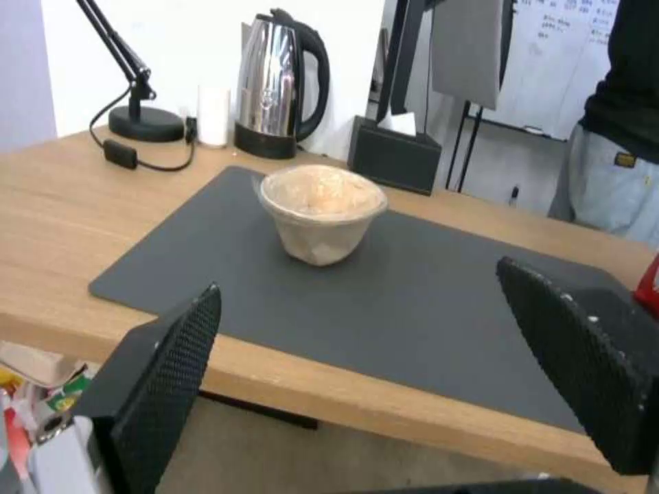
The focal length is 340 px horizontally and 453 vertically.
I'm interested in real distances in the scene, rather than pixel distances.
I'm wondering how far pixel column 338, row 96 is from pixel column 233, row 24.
284mm
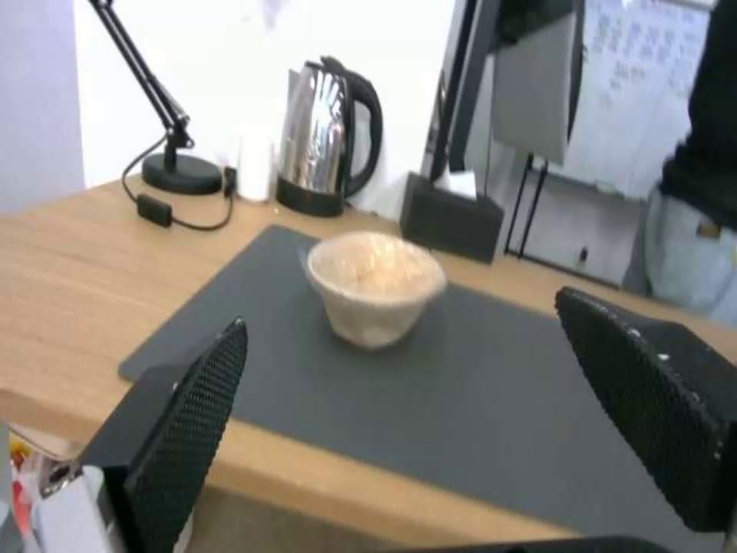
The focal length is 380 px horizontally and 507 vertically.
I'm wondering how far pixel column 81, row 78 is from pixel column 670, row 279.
1642mm
